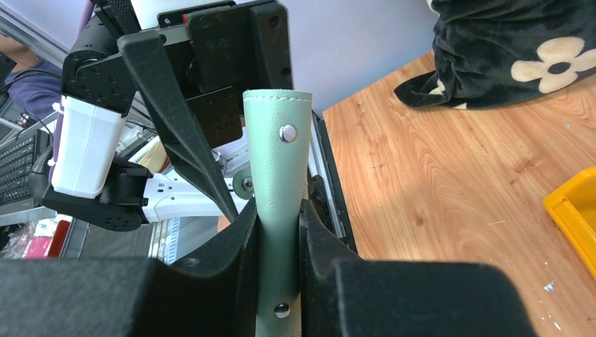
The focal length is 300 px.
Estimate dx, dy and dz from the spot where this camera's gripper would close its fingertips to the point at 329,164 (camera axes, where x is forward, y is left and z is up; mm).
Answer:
(501, -79, 24)

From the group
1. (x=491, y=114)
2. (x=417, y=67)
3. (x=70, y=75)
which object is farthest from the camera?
(x=417, y=67)

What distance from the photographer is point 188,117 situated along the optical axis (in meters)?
0.17

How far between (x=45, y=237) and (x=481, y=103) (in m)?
3.69

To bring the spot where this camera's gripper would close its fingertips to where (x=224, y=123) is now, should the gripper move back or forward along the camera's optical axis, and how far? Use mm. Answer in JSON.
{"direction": "forward", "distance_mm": 71}

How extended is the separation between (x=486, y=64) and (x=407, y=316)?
20.71 inches

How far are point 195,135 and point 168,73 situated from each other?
3.6 cm

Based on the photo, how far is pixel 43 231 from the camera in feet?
9.53

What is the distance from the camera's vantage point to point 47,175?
0.48 meters

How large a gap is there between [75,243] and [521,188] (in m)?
3.67

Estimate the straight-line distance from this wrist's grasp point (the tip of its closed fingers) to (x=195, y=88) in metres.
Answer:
0.10

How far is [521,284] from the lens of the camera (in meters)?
0.38

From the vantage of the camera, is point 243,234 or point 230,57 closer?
point 243,234

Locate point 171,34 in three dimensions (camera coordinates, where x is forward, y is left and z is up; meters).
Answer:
(0.170, 0.070, 0.075)

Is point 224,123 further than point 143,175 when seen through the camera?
No

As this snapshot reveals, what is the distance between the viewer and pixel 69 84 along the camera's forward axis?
0.883 feet

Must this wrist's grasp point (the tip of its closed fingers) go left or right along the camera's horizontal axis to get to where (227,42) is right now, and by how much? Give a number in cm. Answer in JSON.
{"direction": "left", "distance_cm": 3.6}

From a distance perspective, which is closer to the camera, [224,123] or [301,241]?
[301,241]

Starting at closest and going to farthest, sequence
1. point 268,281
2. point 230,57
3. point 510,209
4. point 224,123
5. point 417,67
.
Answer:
point 268,281 → point 230,57 → point 224,123 → point 510,209 → point 417,67

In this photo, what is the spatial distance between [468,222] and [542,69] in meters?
0.24

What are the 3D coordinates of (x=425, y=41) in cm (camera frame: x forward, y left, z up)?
(63.5, -27.5, 26.6)

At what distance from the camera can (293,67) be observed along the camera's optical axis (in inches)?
26.61

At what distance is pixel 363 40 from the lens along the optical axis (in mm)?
634

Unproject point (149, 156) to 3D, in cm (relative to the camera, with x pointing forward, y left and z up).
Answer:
(92.7, 44.9, 3.0)

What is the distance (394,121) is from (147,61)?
20.83 inches

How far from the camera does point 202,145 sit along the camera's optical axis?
0.584ft

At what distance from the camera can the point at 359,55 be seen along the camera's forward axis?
66.0 cm
